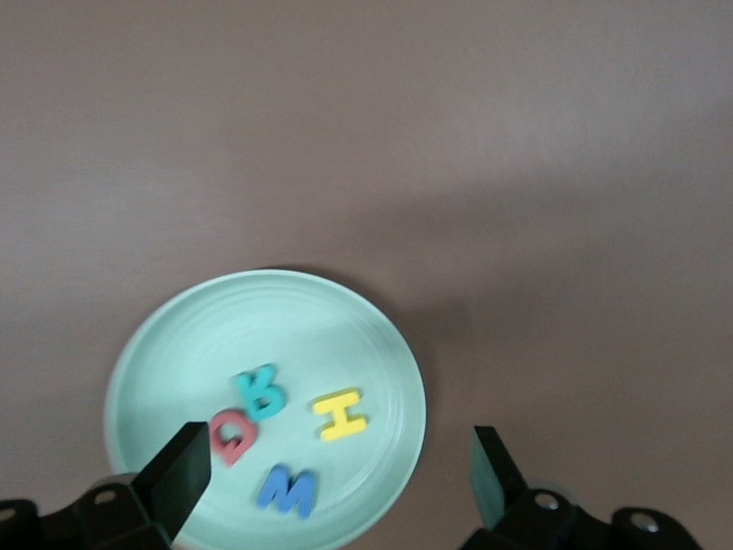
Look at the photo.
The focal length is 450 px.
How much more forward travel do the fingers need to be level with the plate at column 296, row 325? Around 13.7 cm forward.
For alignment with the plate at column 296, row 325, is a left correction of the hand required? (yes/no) yes
